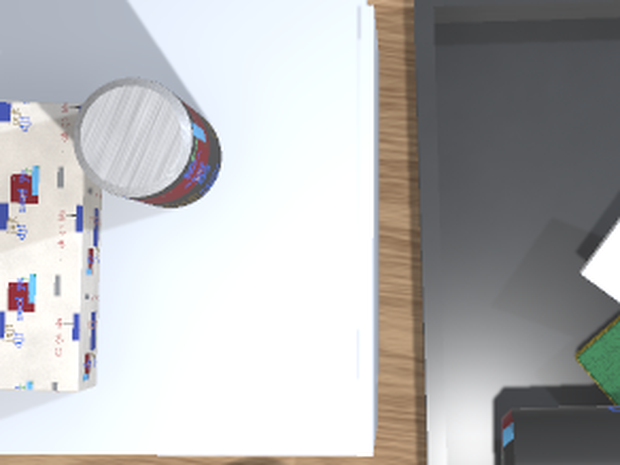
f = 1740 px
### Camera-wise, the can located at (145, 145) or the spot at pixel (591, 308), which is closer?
can located at (145, 145)

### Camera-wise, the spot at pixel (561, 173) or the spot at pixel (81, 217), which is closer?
spot at pixel (81, 217)

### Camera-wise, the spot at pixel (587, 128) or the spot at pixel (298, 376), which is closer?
spot at pixel (298, 376)

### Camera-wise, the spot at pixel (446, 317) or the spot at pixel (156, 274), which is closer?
spot at pixel (156, 274)

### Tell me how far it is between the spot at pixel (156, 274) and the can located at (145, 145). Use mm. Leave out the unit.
146

